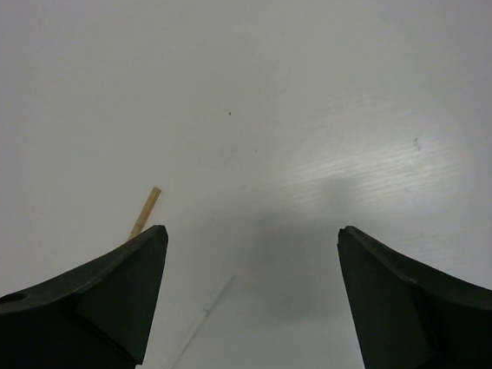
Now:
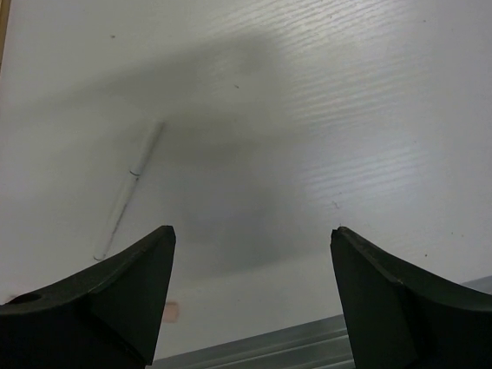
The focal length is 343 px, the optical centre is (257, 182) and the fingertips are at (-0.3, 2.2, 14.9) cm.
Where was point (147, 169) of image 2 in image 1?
[216, 308]
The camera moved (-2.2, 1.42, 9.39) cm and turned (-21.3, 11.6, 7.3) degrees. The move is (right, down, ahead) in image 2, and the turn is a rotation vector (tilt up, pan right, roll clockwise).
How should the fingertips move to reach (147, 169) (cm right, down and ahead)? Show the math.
Match in image 1: (216, 308)
Lens distortion: small, but there's too little parallax to triangulate reliably
Depth by eye ≈ 22.4 cm
Right of the camera = (x - centre x) · depth / focal length = (147 - 257) · 22.4 / 343 = -7.2 cm
Down from the camera = (y - centre y) · depth / focal length = (169 - 182) · 22.4 / 343 = -0.8 cm
Offset = (right, down, depth) - fingertips = (-7.2, -0.8, 22.4) - (-0.3, 2.2, 14.9) = (-6.9, -3.0, 7.5) cm
Between the fingers? no
